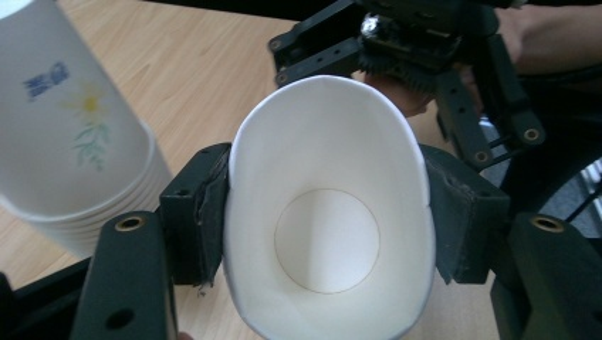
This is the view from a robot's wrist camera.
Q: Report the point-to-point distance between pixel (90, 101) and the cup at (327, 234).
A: 11.0cm or so.
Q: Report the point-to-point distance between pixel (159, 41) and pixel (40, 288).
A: 41.6cm or so.
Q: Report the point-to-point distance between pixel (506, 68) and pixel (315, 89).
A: 10.8cm or so.
